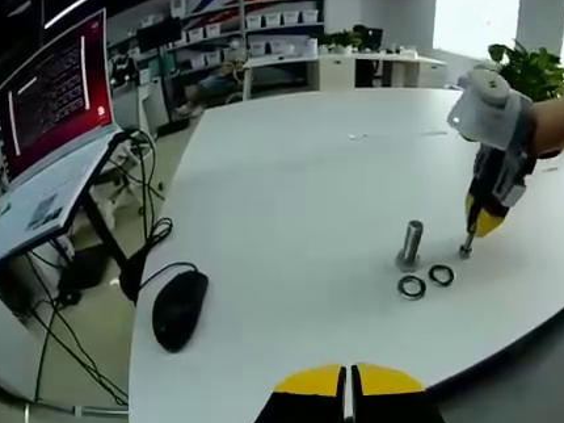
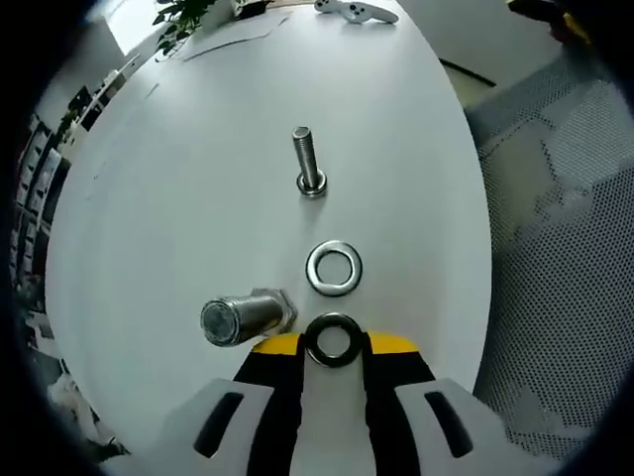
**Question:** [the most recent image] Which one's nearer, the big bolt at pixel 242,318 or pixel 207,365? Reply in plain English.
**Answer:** The big bolt at pixel 242,318 is closer to the camera.

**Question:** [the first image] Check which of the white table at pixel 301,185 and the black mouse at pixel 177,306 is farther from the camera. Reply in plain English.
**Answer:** Probably the white table.

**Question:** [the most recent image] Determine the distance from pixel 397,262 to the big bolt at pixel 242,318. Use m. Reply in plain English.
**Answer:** Just about 0.104 m.

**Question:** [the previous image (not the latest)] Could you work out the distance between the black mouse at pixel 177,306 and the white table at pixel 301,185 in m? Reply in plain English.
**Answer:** Straight line: 0.313 m.

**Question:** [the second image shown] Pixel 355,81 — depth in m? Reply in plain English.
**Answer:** I'd say 0.186 m.

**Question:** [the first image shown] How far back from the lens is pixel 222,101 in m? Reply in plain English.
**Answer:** 4.416 m or so.

